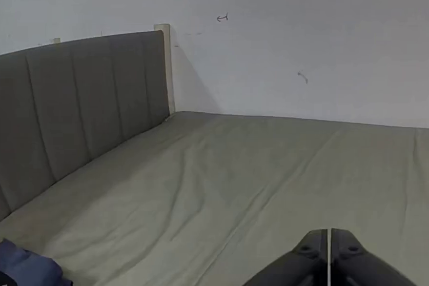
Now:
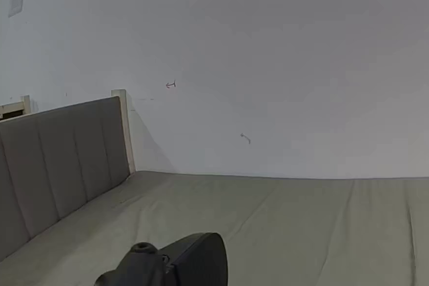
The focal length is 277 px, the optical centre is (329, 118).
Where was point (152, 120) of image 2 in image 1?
[198, 56]
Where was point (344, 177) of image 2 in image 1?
[403, 125]
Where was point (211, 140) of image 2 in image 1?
[264, 78]
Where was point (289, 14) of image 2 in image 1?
out of view
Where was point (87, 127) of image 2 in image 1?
[127, 60]
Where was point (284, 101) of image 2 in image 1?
[347, 39]
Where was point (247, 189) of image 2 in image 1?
[304, 130]
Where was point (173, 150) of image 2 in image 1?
[220, 89]
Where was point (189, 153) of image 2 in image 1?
[238, 92]
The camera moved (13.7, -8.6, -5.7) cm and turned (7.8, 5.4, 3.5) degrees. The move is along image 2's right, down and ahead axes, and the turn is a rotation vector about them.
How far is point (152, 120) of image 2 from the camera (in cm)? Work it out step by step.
Same point in image 1: (198, 56)
Lens distortion: too large to triangulate
Depth ≈ 106.7 cm
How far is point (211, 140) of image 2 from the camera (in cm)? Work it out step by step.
Same point in image 1: (264, 78)
Lens distortion: too large to triangulate
Depth ≈ 109.5 cm
